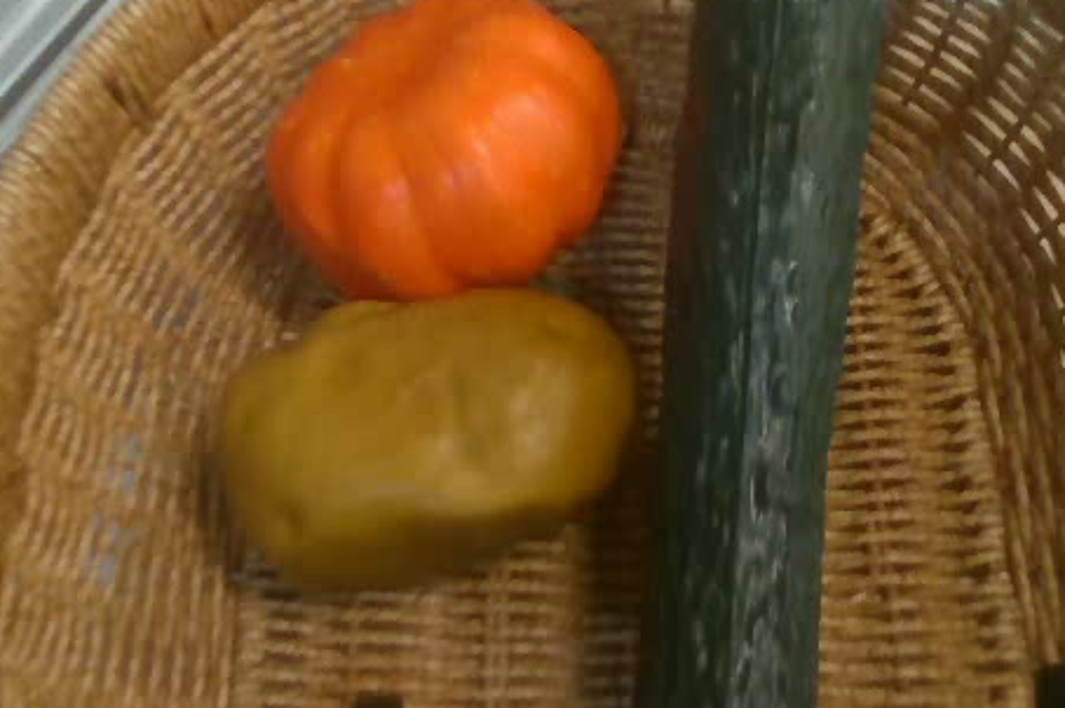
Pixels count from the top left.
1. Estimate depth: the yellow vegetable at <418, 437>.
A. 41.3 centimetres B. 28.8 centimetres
B.
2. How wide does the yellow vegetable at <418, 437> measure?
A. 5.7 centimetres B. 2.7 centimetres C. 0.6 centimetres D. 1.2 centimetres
A.
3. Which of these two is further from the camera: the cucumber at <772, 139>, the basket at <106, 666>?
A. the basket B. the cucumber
A.
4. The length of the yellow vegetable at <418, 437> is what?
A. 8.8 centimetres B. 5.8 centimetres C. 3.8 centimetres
A.
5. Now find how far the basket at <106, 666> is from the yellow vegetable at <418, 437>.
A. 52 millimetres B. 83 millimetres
B.
